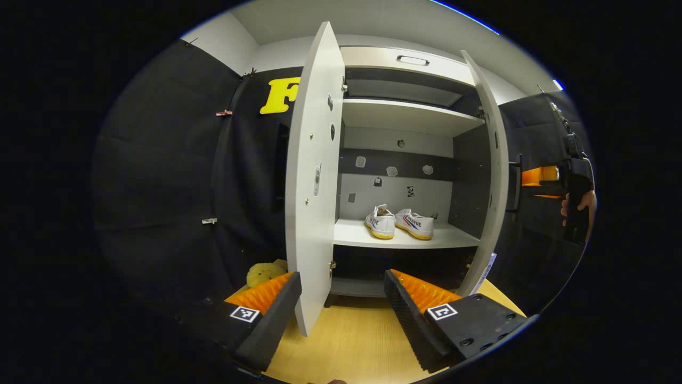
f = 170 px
Q: Which has the lower depth value, the point at column 291, row 141 or the cabinet at column 405, row 114?
A: the point at column 291, row 141
Q: Which has the lower depth value, the point at column 448, row 302 or the point at column 447, row 90?
A: the point at column 448, row 302
Q: Which has the lower depth value, the point at column 468, row 205 or the point at column 415, row 182?
A: the point at column 468, row 205
